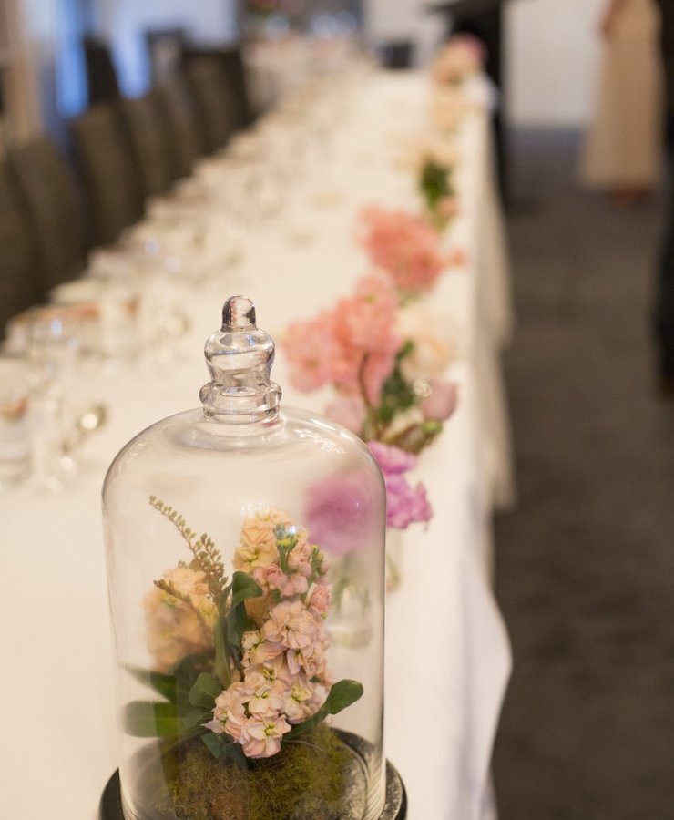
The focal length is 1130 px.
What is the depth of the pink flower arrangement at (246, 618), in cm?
71.2
